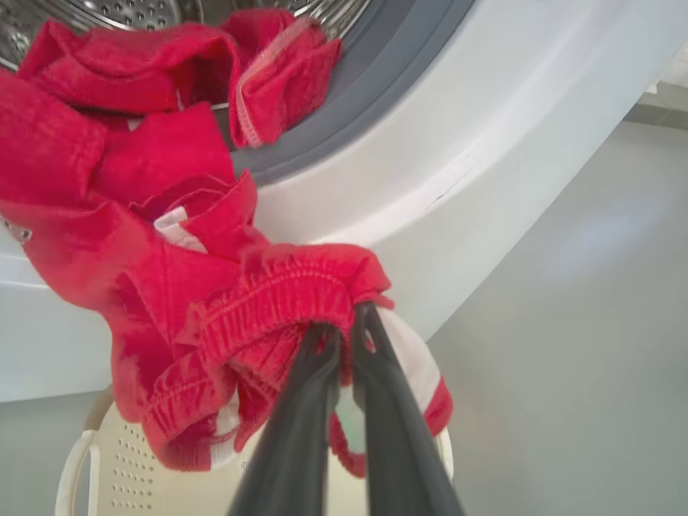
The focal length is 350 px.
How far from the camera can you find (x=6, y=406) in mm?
381

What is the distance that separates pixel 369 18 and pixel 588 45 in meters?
0.120

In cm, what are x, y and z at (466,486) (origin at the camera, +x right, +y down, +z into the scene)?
(16.1, 29.8, 43.1)

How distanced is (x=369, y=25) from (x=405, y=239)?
15.5 centimetres

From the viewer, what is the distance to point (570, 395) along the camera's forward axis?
0.547 metres

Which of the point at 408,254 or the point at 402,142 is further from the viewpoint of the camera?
the point at 408,254

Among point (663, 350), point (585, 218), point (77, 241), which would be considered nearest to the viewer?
point (77, 241)

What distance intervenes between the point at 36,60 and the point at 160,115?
0.234ft

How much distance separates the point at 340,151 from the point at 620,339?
2.341 feet

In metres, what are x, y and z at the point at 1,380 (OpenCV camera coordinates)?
(-0.353, 0.125, 0.338)

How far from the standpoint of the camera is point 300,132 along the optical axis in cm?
21.3

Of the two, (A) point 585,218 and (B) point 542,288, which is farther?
(A) point 585,218

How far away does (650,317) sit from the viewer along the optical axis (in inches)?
27.47

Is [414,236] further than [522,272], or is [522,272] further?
[522,272]

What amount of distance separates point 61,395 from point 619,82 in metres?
0.606

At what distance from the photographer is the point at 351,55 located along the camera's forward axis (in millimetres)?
197

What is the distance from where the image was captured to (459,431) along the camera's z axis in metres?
0.474

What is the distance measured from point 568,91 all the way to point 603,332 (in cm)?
62.0

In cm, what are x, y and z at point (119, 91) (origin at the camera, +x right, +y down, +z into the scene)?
(-12.5, -9.3, 19.5)

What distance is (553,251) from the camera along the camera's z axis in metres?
0.760

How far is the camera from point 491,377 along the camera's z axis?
21.13 inches

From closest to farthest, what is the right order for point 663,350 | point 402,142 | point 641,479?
point 402,142 < point 641,479 < point 663,350

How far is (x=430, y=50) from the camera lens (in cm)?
19.2
